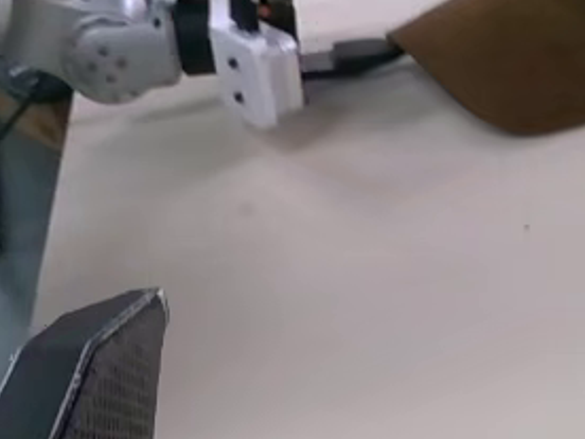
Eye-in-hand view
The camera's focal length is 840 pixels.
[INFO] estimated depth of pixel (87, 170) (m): 0.498
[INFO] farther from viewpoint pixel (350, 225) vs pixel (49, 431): pixel (350, 225)
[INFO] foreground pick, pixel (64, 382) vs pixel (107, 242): pixel (64, 382)
